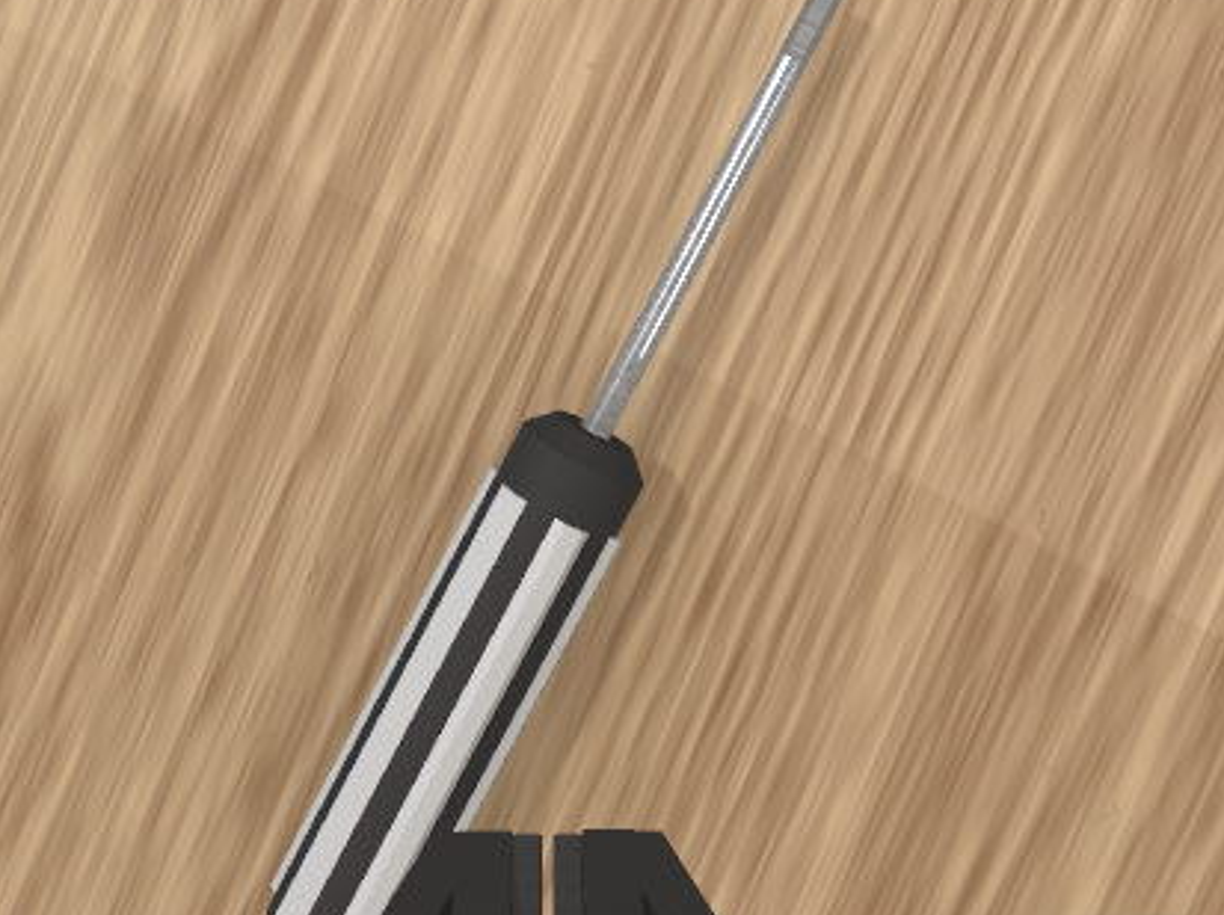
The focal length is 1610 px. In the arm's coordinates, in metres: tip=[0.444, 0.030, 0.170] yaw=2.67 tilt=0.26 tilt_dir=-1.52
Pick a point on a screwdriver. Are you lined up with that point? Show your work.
Screwdriver: at (502, 599)
Going straight down, the gripper lands at: (656, 539)
Error right in the image ~ -0.018 m
Error up in the image ~ -0.005 m
Image right, in the arm's axes = (cos(yaw), sin(yaw)) = (cos(2.67), sin(2.67)) = (-0.891, 0.454)
Image up, in the arm's axes = (-sin(yaw), cos(yaw)) = (-0.454, -0.891)
Move = error right * image right + error up * image up = -0.018 * (-0.891, 0.454) + (-0.005) * (-0.454, -0.891) = (0.018, -0.004) m
Target = tip + move = (0.444, 0.030) + (0.018, -0.004) = (0.462, 0.026) m
Length of the move = sqrt(0.018**2 + (-0.004)**2) = 0.018 m
Lined up (within 0.02 m)? 0.018 < 0.02, so yes
